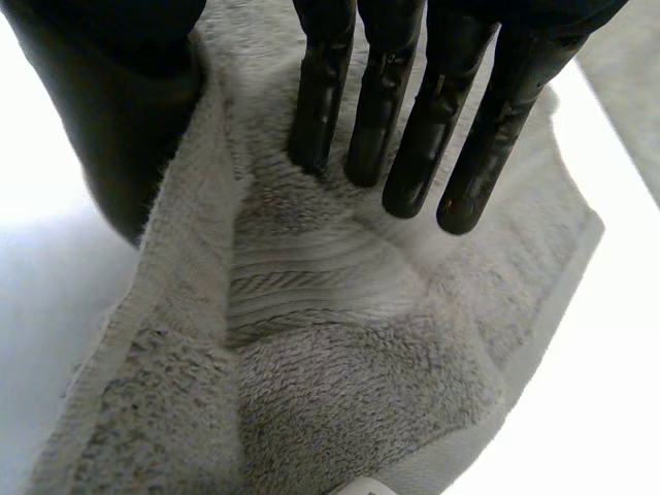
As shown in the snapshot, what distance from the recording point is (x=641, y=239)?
419 millimetres

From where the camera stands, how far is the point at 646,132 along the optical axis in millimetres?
488

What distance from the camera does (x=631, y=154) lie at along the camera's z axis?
0.499 metres

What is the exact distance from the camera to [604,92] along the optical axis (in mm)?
518

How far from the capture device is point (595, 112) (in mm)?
501

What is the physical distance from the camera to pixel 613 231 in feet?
1.279

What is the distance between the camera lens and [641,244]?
414 mm
